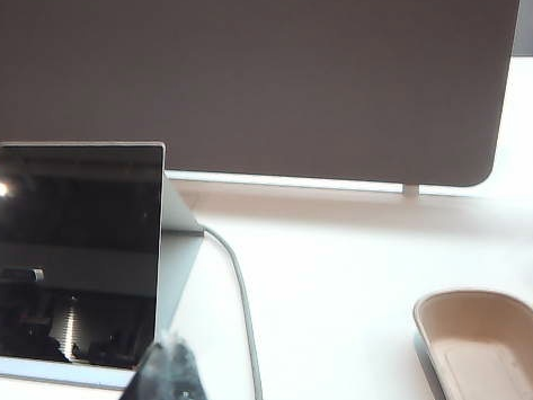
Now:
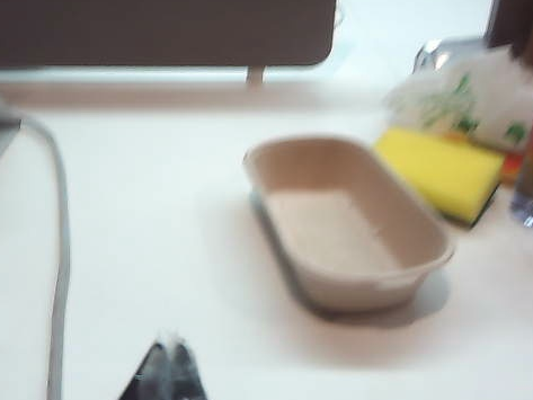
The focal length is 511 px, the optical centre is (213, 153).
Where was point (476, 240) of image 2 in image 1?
out of view
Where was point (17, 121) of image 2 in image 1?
[201, 230]
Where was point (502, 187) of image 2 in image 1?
out of view
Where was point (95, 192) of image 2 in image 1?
[273, 314]
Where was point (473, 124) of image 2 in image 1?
out of view
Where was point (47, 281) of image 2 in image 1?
out of view
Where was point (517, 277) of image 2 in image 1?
out of view
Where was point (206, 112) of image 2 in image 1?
[365, 229]
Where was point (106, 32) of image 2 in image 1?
[274, 146]
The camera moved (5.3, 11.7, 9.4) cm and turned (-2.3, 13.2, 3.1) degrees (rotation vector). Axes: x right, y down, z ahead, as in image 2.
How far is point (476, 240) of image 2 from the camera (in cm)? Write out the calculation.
Match in image 1: out of view, so can't triangulate
Depth by eye: about 39.6 cm
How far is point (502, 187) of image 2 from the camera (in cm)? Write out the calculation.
Match in image 1: out of view, so can't triangulate
Depth by eye: about 46.1 cm
